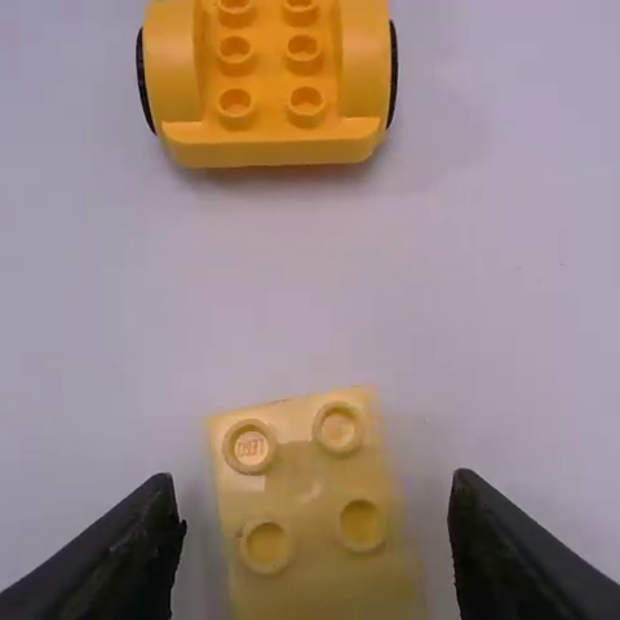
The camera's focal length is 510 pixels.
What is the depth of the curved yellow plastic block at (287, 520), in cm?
9.0
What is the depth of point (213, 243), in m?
0.130
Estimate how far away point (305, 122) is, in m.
0.116
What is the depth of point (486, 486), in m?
0.083
